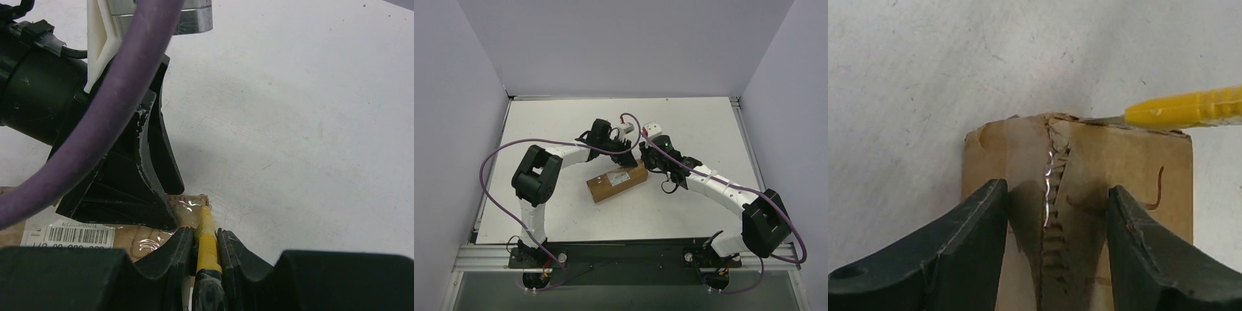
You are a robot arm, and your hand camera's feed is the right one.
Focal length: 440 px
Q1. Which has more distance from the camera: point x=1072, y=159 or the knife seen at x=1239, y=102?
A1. point x=1072, y=159

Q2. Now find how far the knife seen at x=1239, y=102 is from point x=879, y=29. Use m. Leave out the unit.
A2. 0.145

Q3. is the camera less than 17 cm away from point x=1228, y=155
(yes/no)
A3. No

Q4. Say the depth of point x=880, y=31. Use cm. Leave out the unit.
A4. 18.4

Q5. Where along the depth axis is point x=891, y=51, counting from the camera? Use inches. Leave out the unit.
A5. 7.3

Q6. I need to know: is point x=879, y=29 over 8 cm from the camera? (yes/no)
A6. Yes

